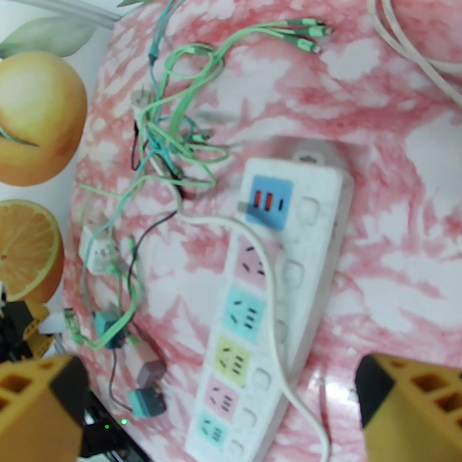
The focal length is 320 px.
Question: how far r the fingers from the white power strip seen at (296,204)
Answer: About 0.13 metres

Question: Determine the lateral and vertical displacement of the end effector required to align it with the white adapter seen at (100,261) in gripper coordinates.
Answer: Left: 0.17 metres, then down: 0.14 metres

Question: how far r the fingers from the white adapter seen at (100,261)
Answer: About 0.36 metres

